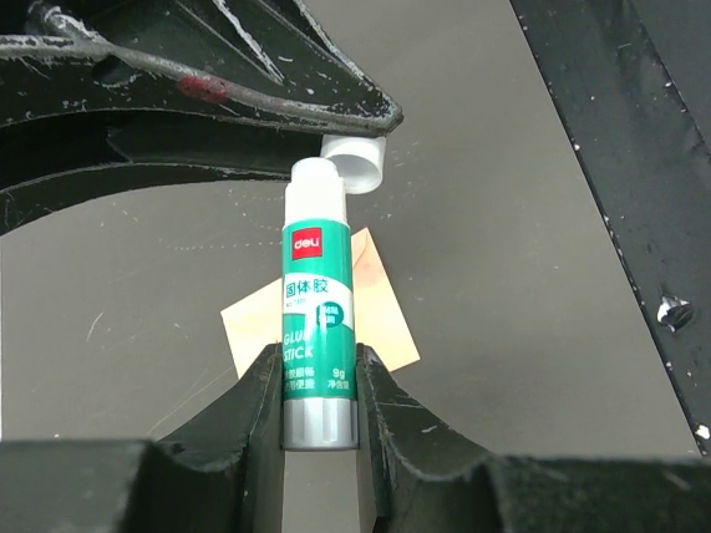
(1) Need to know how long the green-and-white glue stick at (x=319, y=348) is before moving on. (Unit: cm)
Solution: 7.9 cm
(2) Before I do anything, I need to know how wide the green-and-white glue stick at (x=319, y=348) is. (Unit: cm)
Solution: 1.8 cm
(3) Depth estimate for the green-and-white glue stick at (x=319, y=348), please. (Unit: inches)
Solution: 4.7 in
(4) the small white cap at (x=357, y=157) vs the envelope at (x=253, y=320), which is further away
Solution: the envelope
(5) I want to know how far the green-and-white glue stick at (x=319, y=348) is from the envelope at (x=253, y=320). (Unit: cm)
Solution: 32.2 cm
